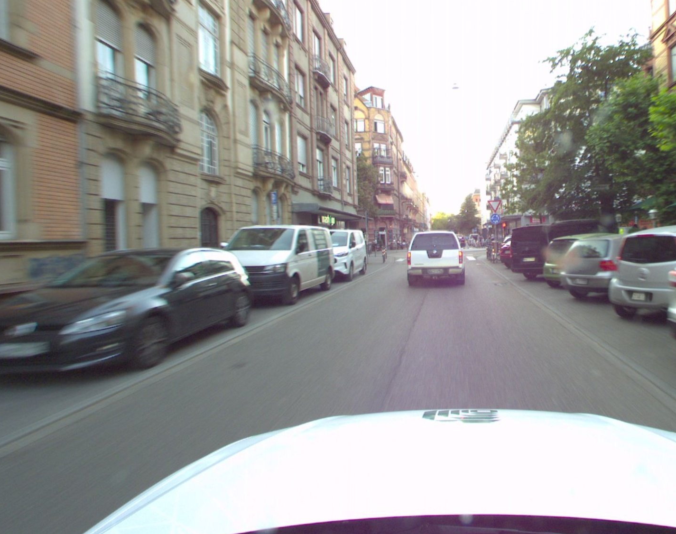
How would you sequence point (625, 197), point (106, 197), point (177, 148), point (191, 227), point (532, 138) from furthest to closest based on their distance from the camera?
point (532, 138)
point (625, 197)
point (191, 227)
point (177, 148)
point (106, 197)

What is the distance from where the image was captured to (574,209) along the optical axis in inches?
896

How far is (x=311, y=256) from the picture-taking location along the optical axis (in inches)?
507

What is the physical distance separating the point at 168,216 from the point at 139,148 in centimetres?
210

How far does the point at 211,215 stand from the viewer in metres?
17.1

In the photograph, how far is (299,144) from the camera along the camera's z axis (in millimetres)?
25551

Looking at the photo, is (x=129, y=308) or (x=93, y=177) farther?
(x=93, y=177)

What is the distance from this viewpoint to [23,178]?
9.97m

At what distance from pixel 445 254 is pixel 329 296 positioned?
366cm

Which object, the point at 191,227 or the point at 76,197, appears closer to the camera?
the point at 76,197

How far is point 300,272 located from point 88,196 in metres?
4.60

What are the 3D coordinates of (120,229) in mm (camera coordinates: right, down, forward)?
(-5737, -1121, 14793)

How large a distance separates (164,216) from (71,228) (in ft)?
10.3

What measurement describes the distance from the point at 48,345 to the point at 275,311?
17.0ft

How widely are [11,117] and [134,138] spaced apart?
309 centimetres

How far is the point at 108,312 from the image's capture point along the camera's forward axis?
6.00 meters

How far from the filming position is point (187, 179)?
14.9 m

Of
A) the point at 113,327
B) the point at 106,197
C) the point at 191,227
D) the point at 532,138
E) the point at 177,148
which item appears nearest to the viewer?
the point at 113,327

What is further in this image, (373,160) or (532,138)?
(373,160)

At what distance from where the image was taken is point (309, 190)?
85.6ft

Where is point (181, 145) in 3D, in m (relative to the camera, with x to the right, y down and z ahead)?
(-4.12, -3.42, 14.27)

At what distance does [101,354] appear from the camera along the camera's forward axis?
5889 millimetres

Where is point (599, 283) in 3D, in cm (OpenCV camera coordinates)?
(541, 38, 857)
